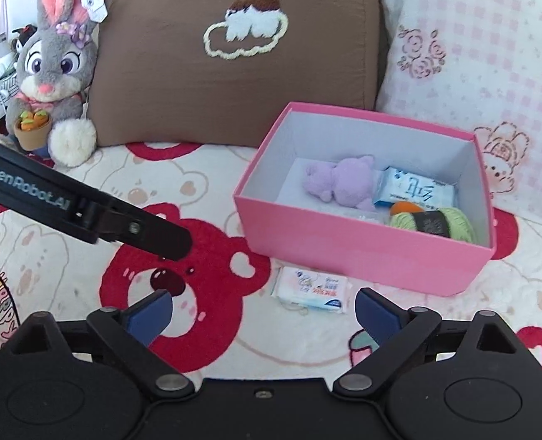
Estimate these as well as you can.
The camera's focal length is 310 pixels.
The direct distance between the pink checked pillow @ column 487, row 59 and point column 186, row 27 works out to 48 cm.
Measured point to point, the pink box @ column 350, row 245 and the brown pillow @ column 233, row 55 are 34 cm apart.
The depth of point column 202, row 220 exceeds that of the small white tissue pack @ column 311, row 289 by 11 cm.
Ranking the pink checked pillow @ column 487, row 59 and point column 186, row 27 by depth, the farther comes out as point column 186, row 27.
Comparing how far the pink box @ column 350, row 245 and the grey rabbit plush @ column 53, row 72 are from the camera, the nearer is the pink box.
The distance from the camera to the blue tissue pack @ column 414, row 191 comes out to 42 cm.
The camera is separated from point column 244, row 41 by 42 cm.
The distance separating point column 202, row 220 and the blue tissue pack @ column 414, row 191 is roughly 32 cm.
